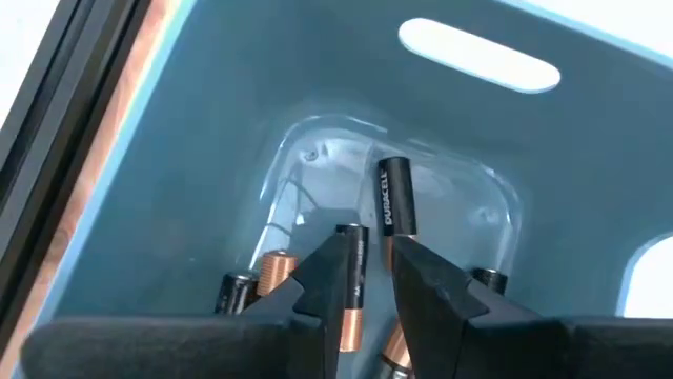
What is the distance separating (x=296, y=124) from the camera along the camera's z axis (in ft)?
0.43

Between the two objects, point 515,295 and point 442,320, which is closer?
point 442,320

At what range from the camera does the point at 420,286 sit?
0.08 metres

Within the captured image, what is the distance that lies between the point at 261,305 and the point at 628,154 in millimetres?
107

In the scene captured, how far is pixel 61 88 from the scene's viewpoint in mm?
126

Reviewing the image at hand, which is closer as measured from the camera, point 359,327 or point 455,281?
point 455,281

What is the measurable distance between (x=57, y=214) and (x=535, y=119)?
0.17 m

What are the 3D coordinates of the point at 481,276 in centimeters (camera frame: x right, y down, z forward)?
(5.6, 3.3, 13.5)

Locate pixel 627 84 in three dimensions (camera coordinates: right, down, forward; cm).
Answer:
(7.0, -2.6, 8.2)

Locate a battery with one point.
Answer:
(352, 300)

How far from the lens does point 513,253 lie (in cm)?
14.1

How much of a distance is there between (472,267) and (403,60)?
3.43 inches

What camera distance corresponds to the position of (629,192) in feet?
0.33

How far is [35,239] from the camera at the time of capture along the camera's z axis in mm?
124

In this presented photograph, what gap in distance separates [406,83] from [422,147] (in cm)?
3.5

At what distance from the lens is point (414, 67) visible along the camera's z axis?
0.10 meters

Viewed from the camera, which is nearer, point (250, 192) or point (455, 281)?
point (455, 281)

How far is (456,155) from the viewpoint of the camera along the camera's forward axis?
142mm
